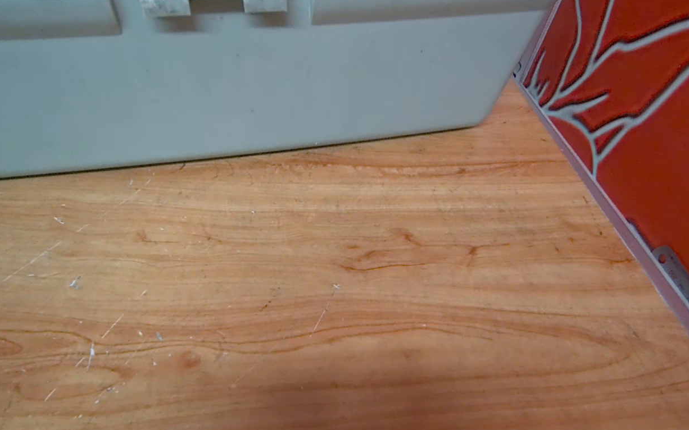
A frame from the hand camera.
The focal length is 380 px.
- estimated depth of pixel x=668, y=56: 12.2 in.
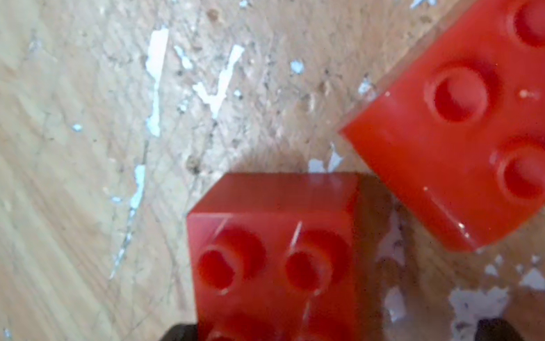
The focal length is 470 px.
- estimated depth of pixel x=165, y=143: 4.4 in.
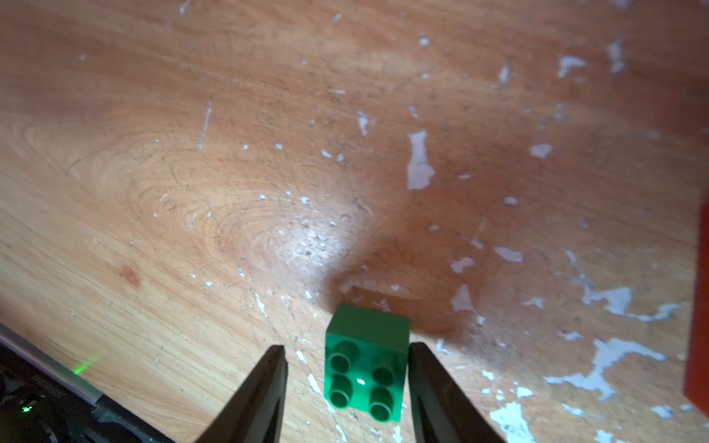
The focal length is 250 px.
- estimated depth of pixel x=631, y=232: 3.1 in.
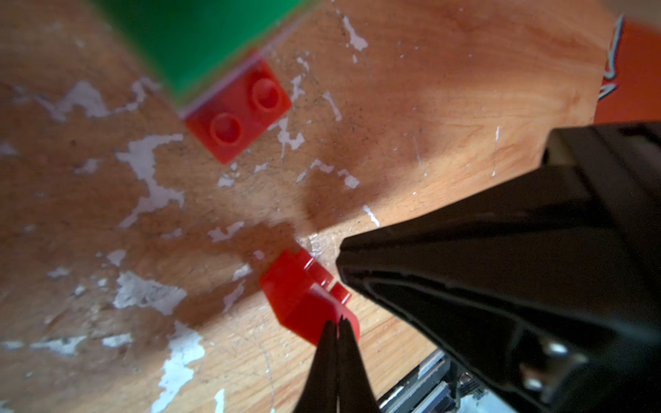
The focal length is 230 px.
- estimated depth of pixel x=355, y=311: 5.9 in.
